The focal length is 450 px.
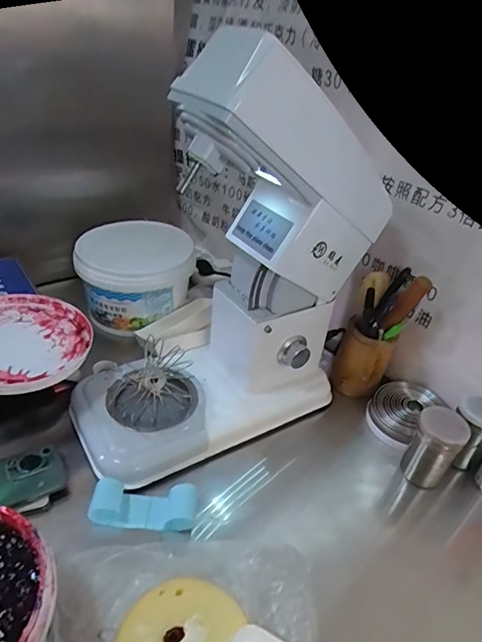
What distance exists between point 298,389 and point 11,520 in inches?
18.26

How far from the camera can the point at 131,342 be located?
2.906 ft

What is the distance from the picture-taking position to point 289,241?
60.3 cm

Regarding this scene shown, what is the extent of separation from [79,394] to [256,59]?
1.750ft

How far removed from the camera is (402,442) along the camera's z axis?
73.3 centimetres

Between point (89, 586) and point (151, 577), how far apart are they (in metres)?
0.068

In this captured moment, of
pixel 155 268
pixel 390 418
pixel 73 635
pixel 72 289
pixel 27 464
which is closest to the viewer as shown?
pixel 73 635

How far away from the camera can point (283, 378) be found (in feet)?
2.431

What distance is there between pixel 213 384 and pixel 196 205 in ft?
1.760

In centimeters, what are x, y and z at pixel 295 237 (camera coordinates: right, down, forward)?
(7.3, -11.3, 60.0)

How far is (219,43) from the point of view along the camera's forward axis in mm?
513

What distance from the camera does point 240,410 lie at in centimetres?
71.6

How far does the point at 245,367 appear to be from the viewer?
0.725m

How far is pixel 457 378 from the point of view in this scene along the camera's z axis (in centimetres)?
72.1

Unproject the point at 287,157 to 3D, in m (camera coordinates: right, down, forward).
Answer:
(0.059, -0.209, 0.572)

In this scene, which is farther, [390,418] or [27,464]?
[390,418]

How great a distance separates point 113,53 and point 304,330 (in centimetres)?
75.9

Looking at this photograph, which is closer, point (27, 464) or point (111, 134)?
point (27, 464)

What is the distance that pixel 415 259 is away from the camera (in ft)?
2.370

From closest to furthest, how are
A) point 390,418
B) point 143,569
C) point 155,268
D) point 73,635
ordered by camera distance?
point 73,635 → point 143,569 → point 390,418 → point 155,268

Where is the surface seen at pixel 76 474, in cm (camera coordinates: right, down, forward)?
(-26.9, 25.2, 73.0)

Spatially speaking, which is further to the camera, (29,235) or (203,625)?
(29,235)

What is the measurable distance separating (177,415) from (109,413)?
10.3 cm
